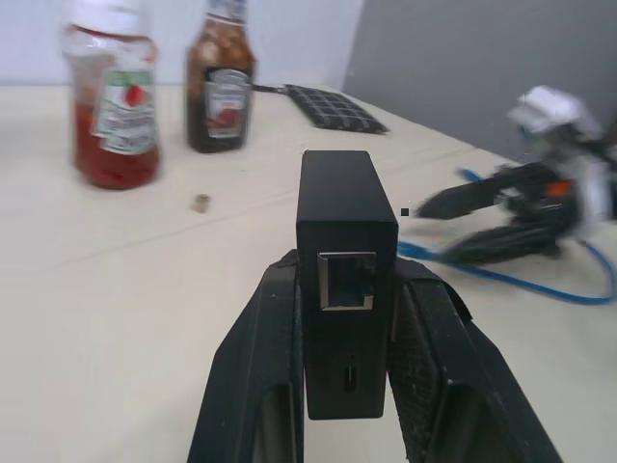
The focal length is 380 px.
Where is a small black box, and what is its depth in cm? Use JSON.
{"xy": [345, 224], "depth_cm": 7.4}
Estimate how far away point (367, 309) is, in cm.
7.8
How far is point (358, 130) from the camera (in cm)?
65.1
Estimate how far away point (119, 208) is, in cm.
31.5
